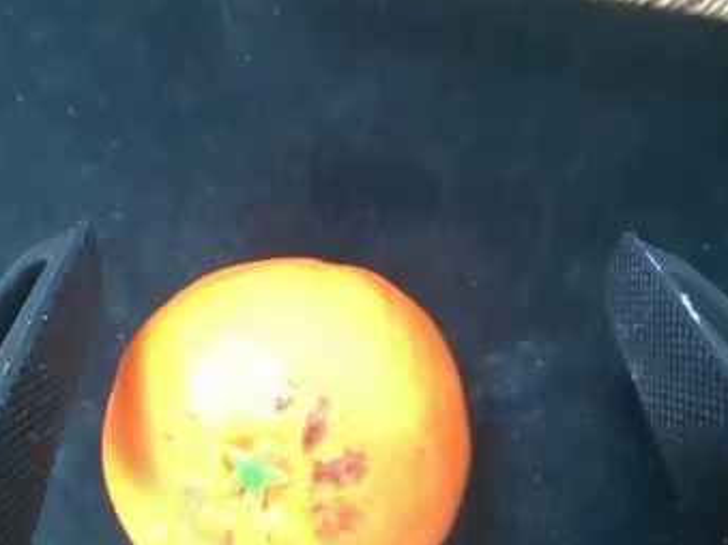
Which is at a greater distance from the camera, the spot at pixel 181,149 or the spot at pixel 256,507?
spot at pixel 181,149

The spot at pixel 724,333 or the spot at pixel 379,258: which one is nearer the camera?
spot at pixel 724,333

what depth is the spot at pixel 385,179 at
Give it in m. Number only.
0.178

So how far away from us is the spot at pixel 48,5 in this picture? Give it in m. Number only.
0.175

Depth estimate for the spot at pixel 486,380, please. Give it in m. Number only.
0.179

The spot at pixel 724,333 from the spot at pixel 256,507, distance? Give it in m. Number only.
0.075

